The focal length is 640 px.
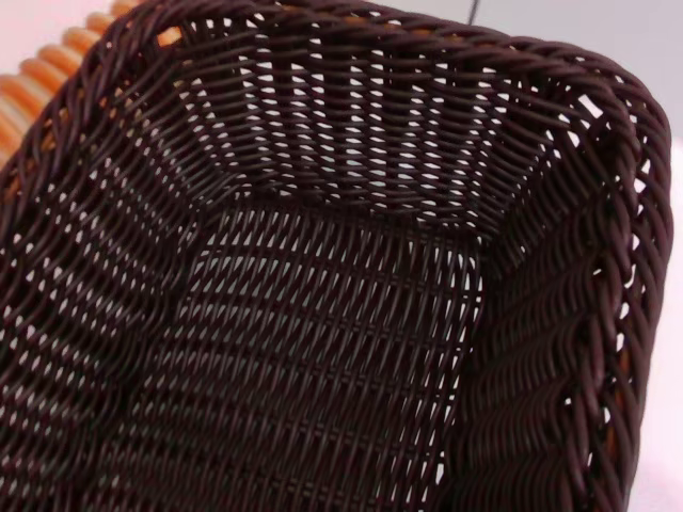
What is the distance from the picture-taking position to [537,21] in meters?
0.418

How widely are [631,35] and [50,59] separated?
32.9cm

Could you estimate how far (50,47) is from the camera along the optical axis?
1.113 feet

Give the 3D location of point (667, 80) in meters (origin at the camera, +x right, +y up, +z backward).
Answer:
(0.196, 0.109, -0.402)

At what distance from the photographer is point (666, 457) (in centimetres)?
30.5

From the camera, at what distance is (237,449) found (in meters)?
0.277

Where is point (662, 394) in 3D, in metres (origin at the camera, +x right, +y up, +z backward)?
(0.155, -0.067, -0.322)

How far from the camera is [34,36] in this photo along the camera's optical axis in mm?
415

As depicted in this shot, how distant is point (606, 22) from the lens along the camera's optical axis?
15.55 inches

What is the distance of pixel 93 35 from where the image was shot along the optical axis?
34.7 centimetres

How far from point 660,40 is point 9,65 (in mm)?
392

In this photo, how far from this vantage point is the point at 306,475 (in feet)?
0.899

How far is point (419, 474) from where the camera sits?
0.914ft

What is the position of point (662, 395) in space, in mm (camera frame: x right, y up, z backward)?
(155, -68, -322)

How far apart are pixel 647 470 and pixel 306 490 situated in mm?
157
